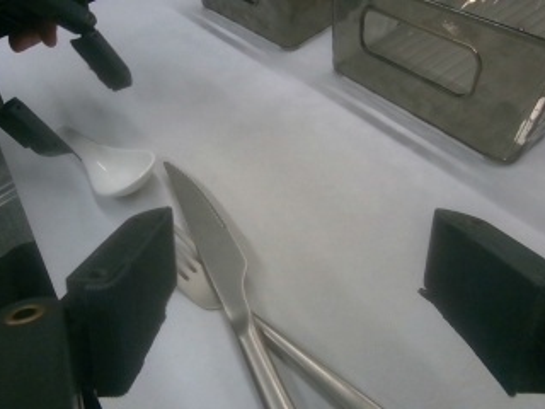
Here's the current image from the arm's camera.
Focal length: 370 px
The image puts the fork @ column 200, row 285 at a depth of 7.7 inches.
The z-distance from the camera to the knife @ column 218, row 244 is 7.8 inches.
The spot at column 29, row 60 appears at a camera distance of 14.6 inches.
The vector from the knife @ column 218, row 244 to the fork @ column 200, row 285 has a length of 0.9 inches.
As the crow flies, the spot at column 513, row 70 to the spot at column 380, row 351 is 5.8 inches.
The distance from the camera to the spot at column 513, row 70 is 7.0 inches.
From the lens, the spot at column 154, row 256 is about 3.2 inches away.
